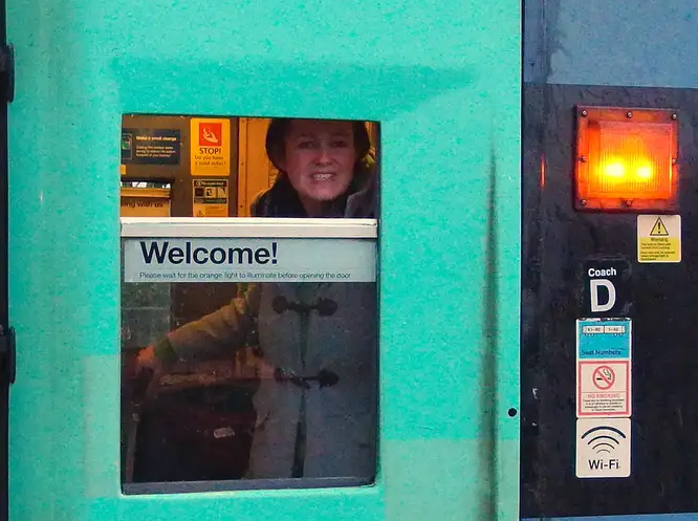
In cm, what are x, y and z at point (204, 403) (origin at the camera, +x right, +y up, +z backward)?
(-28, -28, -255)

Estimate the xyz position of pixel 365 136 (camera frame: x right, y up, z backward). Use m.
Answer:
(0.03, 0.25, -2.63)

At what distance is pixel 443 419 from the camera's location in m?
2.62

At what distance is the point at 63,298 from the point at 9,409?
0.84 ft

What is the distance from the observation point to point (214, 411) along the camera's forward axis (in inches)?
101

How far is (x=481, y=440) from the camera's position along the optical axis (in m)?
2.64

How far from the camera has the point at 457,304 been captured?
264 cm

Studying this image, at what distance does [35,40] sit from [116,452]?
80cm

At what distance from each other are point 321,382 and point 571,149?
700mm

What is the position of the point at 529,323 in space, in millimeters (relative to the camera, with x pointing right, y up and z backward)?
(365, -129, -2686)

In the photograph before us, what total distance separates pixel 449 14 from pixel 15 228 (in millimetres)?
956

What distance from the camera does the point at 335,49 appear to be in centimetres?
258

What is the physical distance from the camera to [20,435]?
2.51 metres

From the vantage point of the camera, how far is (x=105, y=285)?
97.0 inches

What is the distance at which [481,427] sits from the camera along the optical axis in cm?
265

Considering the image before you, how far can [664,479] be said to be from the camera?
108 inches

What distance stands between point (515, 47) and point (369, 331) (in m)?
0.64

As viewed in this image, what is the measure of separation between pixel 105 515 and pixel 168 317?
39 centimetres
